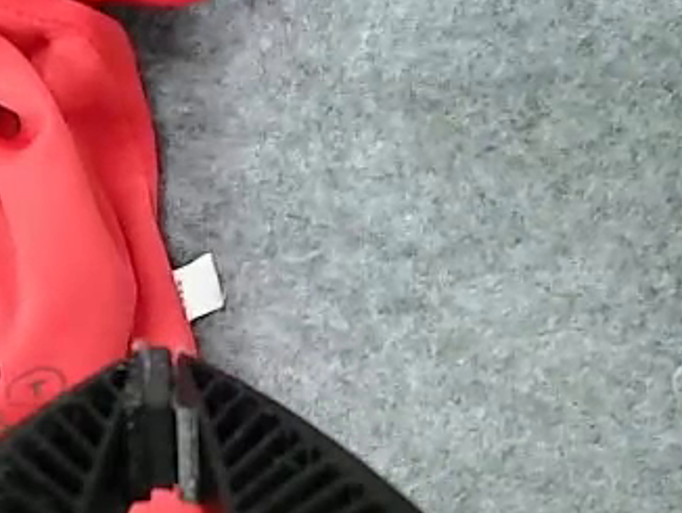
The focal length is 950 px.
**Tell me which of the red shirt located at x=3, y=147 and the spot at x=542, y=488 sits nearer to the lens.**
red shirt located at x=3, y=147

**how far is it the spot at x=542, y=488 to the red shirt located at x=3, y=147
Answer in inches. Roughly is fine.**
6

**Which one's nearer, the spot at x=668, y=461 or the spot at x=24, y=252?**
spot at x=24, y=252

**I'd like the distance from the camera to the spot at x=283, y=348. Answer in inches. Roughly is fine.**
9

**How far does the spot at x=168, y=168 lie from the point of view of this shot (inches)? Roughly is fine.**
8

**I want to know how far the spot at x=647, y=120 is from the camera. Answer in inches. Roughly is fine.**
9

